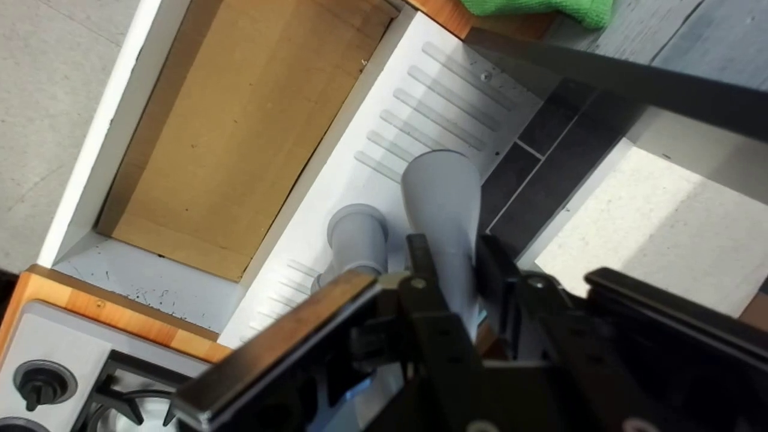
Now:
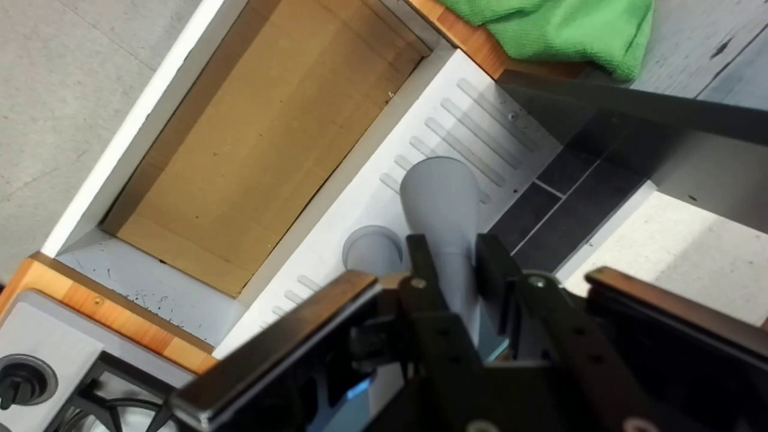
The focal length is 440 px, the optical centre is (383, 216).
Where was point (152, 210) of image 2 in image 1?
[142, 208]
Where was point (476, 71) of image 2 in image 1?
[441, 32]
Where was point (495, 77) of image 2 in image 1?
[462, 36]
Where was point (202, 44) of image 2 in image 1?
[155, 38]
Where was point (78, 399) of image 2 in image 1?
[97, 395]
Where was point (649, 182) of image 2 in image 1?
[624, 140]
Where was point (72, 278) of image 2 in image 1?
[71, 286]
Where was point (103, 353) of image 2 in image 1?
[113, 351]
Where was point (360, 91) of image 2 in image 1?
[331, 63]
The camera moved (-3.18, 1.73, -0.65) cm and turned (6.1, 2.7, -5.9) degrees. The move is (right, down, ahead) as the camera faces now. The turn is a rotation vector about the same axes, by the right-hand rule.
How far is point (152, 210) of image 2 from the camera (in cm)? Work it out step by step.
Same point in image 1: (142, 208)
Lens distortion: small
With the camera's turn undone = (142, 208) rotated by (-6.1, -2.7, 5.9) degrees = (114, 229)
Parallax in x = 114 - 152 = -38 px
Pixels from centre = 114 - 383 = -269 px
Depth = (focal length * move right - pixels from centre * move ahead) / parallax = (440 * (-3.18) - (-269) * (-0.65)) / (-38) = (-1399.2 - 174.85) / (-38) = -1574.05 / (-38) = 41.4 cm
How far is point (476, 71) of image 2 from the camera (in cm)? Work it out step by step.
Same point in image 1: (441, 32)
Lens distortion: small
With the camera's turn undone = (441, 32) rotated by (-6.1, -2.7, 5.9) degrees = (434, 91)
Parallax in x = 434 - 476 = -42 px
Pixels from centre = 434 - 383 = 51 px
Depth = (focal length * move right - pixels from centre * move ahead) / parallax = (440 * (-3.18) - 51 * (-0.65)) / (-42) = (-1399.2 - (-33.15)) / (-42) = -1366.05 / (-42) = 32.5 cm
